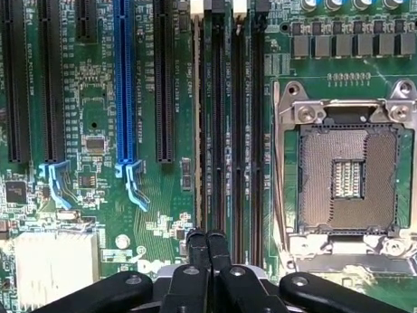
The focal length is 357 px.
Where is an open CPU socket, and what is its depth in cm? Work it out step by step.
Location: (347, 175)
Endpoints: (346, 232), (350, 125)
Size in pixels = √((350 - 346)² + (232 - 125)²) = 107 px
Actual size ≈ 5.7 cm
Depth = focal length · actual size / size in pixels = 357 · 5.7 / 107 = 19.0 cm
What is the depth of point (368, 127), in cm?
18.2
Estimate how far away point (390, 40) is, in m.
0.174
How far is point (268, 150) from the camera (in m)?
0.188
